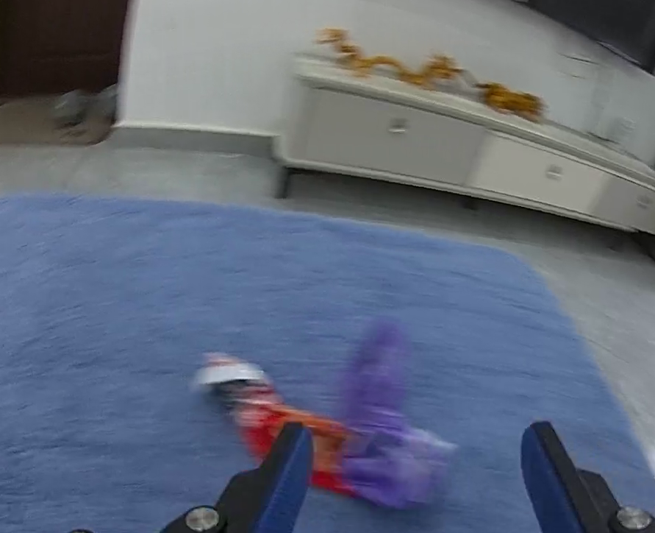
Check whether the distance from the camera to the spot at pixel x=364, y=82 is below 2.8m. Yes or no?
Yes
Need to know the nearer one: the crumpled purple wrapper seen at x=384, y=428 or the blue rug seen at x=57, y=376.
crumpled purple wrapper
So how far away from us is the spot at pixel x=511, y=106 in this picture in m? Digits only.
1.45
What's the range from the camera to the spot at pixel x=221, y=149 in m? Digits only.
1.56
